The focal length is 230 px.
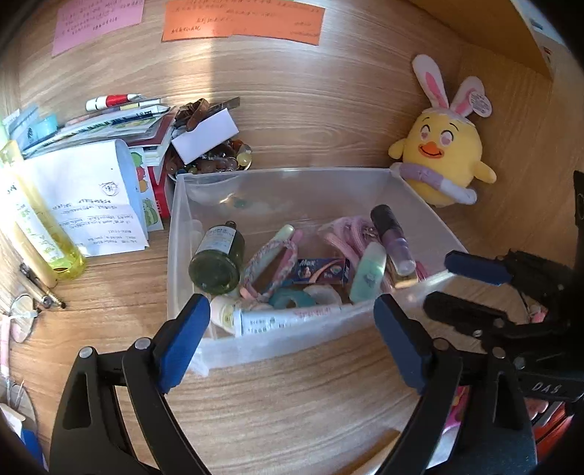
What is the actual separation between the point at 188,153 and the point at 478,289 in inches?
16.67

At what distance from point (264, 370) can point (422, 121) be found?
42.9 centimetres

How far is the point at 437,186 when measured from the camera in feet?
0.95

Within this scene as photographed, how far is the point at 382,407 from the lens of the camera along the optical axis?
14.1 centimetres

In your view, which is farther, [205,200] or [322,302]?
[205,200]

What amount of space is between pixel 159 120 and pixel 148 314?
194 millimetres

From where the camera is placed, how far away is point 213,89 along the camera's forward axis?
24.1 cm

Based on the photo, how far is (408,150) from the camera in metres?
0.35

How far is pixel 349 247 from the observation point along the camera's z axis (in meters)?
0.23

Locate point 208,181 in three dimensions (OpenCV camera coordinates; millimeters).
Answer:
(-82, -55, 208)

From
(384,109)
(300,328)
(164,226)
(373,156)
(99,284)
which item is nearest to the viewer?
(300,328)

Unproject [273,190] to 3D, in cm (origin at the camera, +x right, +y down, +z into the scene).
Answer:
(-2.0, -5.1, 24.1)

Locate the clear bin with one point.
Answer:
[422,204]

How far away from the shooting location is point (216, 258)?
6.28 inches

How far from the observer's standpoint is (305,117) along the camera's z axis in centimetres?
31.4

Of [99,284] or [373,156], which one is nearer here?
[99,284]

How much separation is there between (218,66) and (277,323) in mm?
298

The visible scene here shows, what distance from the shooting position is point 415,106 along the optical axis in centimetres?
34.1
